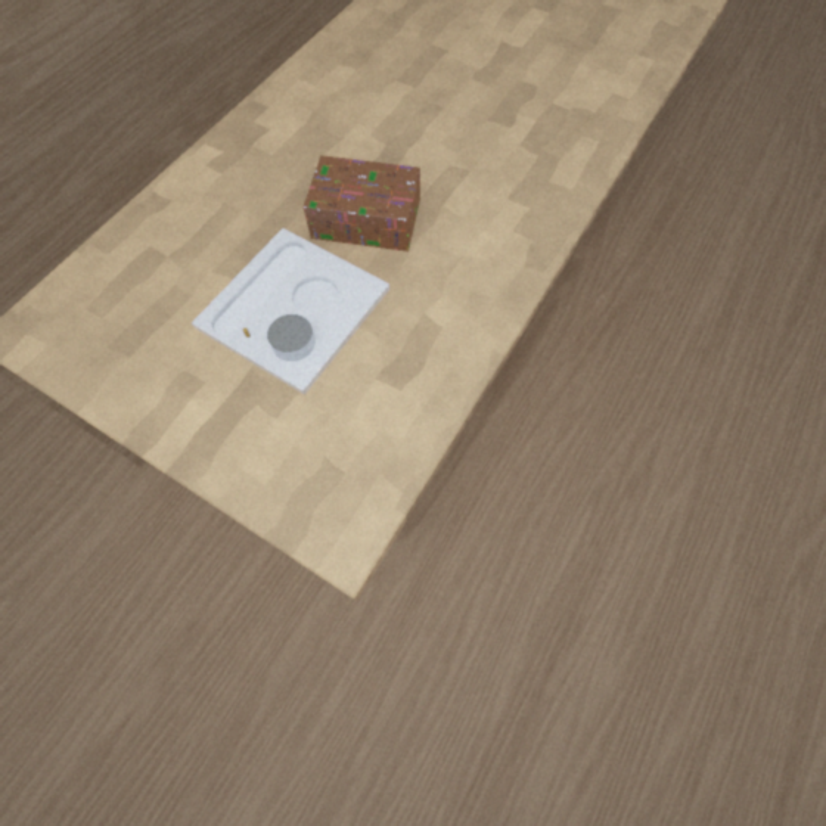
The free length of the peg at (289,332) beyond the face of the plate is 1.9 centimeters.
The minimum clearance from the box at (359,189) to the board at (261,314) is 1.2 centimeters.
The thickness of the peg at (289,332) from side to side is 4.9 centimeters.
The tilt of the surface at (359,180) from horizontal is 0 degrees.
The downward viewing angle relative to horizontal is 66 degrees.
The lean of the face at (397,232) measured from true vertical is 0 degrees.
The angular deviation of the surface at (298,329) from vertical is 90 degrees.
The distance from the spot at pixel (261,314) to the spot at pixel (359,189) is 18.8 centimeters.
